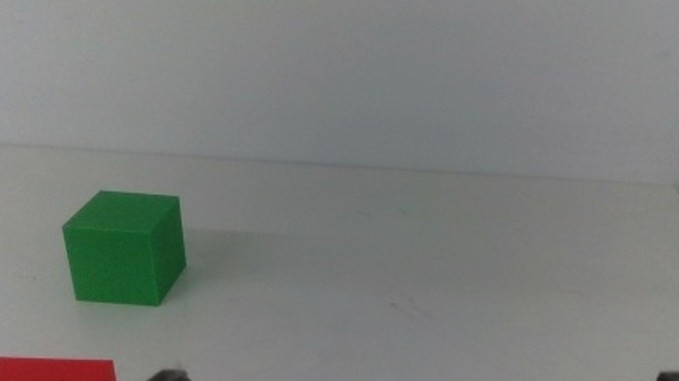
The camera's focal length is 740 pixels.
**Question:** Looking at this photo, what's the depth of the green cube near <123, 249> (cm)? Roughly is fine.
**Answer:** 43 cm

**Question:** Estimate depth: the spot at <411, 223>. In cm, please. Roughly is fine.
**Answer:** 56 cm

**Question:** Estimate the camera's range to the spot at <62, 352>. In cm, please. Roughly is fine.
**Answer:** 40 cm

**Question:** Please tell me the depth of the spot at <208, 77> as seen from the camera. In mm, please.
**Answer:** 637 mm

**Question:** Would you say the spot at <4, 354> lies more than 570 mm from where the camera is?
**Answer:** No

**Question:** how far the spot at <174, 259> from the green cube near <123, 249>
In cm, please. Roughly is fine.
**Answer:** 4 cm

